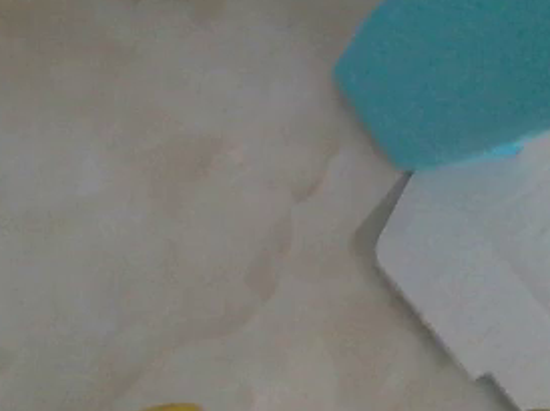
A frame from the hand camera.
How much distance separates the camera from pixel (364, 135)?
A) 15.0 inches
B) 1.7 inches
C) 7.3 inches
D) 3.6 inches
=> C) 7.3 inches
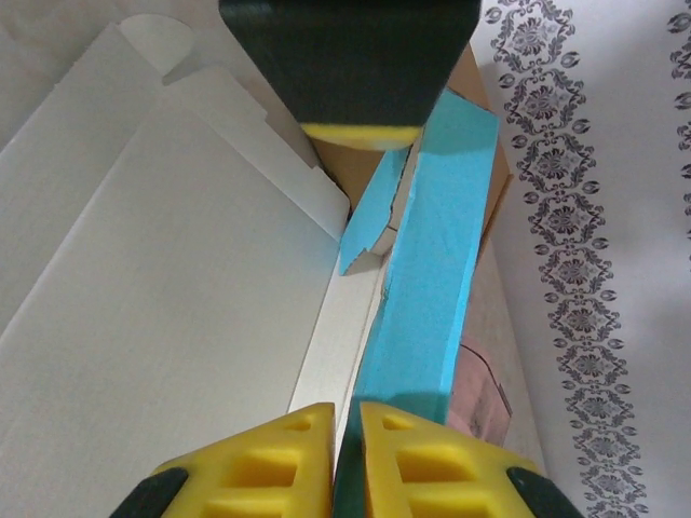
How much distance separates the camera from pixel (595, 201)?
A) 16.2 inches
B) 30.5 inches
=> A) 16.2 inches
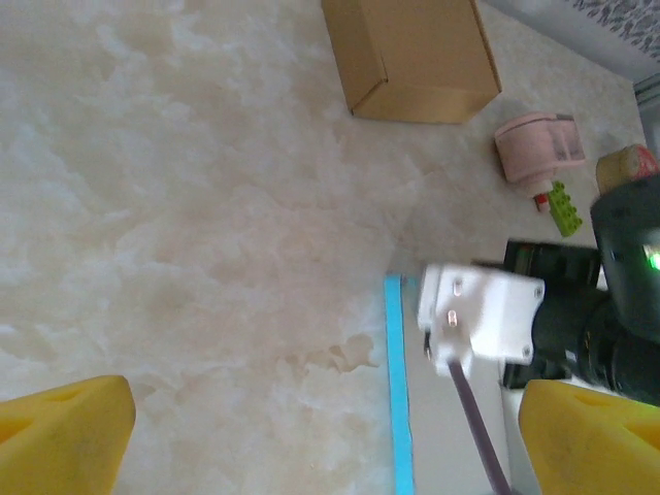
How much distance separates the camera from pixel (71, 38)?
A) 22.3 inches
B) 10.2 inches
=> B) 10.2 inches
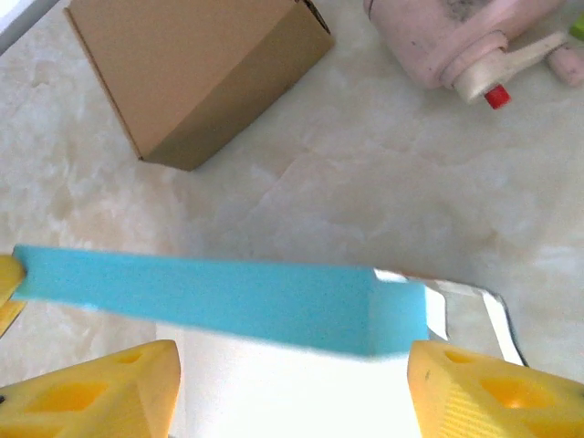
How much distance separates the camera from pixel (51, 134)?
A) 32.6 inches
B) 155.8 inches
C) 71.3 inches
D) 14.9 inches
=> D) 14.9 inches
